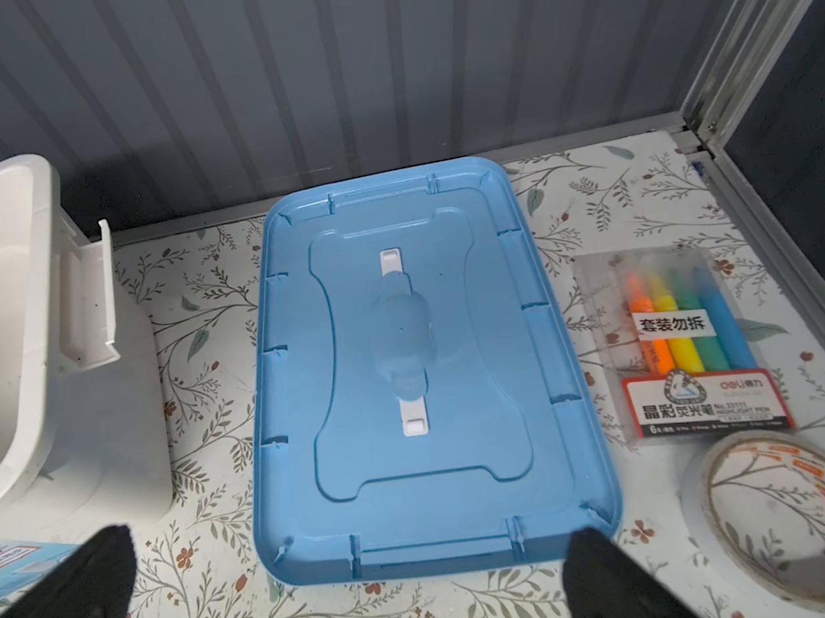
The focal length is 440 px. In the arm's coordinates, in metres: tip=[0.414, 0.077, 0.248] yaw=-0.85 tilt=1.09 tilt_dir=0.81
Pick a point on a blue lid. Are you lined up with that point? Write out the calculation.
Blue lid: at (424, 359)
Spot straight below the gripper: (410, 606)
Offset right in the image ≈ 0.025 m
Offset up in the image ≈ 0.155 m
Image right, in the arm's axes = (cos(yaw), sin(yaw)) = (cos(-0.85), sin(-0.85)) = (0.660, -0.751)
Image up, in the arm's axes = (-sin(yaw), cos(yaw)) = (0.751, 0.660)
Move = offset right × image right + offset up × image up = 0.025 × (0.660, -0.751) + 0.155 × (0.751, 0.660) = (0.133, 0.084) m
New position = tip + move = (0.414, 0.077) + (0.133, 0.084) = (0.547, 0.161) m
Length of the move = √(0.133² + 0.084²) = 0.157 m
Lined up (within 0.02 m)? 0.157 ≥ 0.02, so no
